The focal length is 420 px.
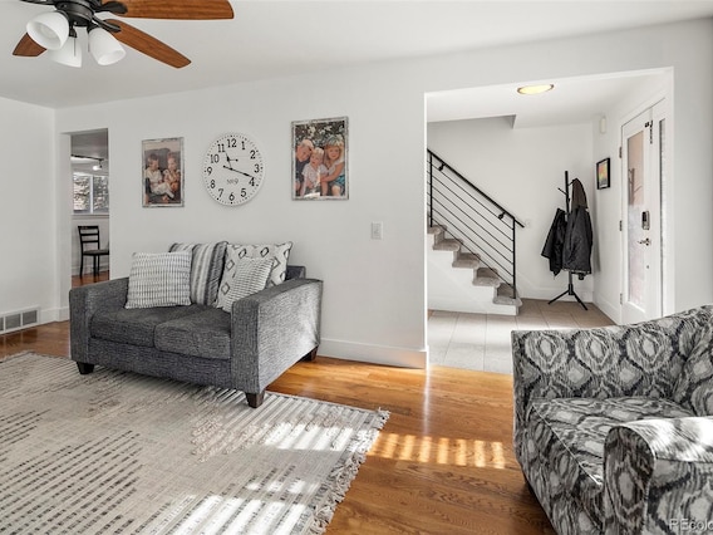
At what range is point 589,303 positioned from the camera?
5.42 metres

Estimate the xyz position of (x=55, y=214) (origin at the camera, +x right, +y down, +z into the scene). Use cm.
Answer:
(-323, -57, 448)

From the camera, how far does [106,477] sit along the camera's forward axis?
1.76 metres

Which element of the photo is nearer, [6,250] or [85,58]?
[85,58]

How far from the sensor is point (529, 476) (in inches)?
60.5

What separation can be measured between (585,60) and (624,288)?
249cm

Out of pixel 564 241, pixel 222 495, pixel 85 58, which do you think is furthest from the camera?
pixel 564 241

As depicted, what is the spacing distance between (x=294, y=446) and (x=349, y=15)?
234 cm

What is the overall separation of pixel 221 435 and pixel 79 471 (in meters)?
0.61

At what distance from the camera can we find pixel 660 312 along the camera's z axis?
3.44 meters

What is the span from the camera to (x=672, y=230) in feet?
8.71

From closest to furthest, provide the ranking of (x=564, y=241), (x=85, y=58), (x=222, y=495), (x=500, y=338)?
(x=222, y=495) < (x=85, y=58) < (x=500, y=338) < (x=564, y=241)

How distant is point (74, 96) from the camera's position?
151 inches

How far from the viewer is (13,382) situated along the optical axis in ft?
9.07

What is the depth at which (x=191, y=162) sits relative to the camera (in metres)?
3.73

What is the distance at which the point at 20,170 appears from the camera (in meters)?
4.12

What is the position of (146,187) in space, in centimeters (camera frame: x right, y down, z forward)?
(-196, -74, 391)

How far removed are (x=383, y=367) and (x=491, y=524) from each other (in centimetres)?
169

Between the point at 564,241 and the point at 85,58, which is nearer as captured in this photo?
the point at 85,58

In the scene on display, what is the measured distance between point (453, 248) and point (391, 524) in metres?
4.08

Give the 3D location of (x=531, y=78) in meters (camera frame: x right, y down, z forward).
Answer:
(1.15, -1.25, 2.81)

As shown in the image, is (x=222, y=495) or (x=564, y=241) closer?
(x=222, y=495)

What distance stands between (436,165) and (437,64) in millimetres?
2984
